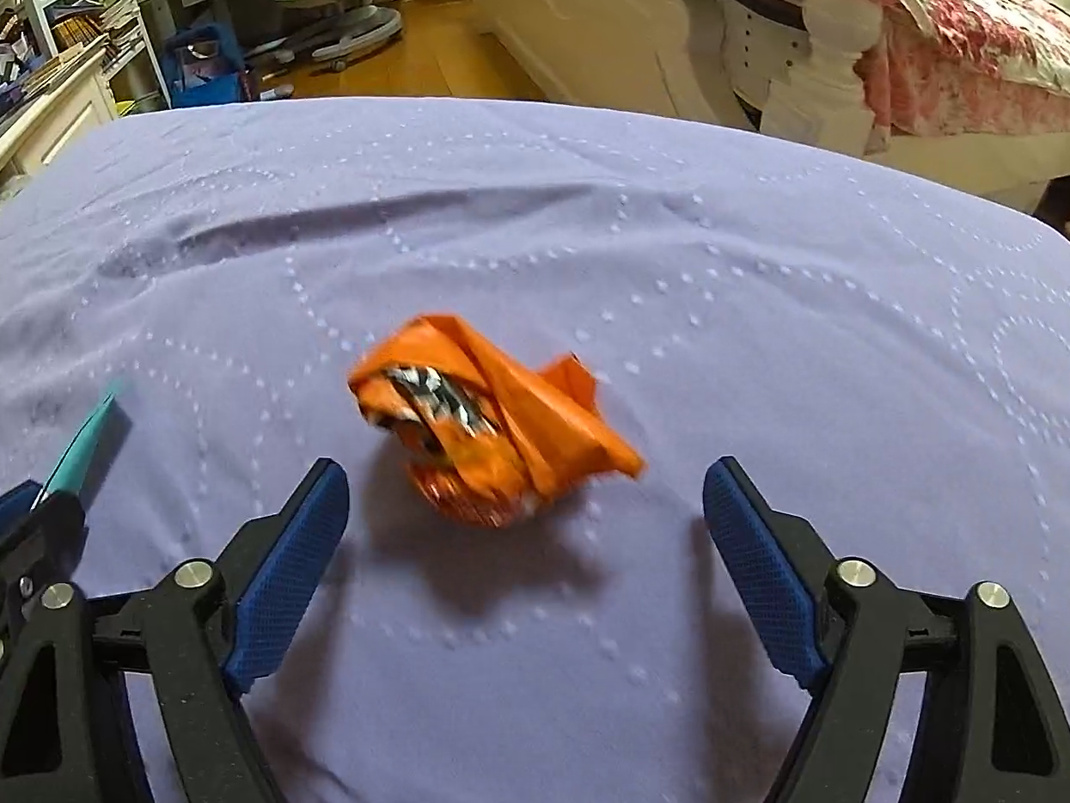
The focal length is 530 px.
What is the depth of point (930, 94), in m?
0.537
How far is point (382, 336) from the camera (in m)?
0.164
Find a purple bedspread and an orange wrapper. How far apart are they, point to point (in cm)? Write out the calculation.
Purple bedspread: at (552, 702), depth ≈ 9.4 cm
Orange wrapper: at (499, 438), depth ≈ 10.4 cm
Difference across the image ≈ 6.0 cm
Depth difference = 10.4 - 9.4 = 1.0 cm
Straight-line distance = √(difference across the image² + depth difference²) = √(6.0² + 1.0²) = 6.1 cm
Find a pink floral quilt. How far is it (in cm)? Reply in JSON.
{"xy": [929, 73], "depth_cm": 49.9}
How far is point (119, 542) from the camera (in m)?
0.116
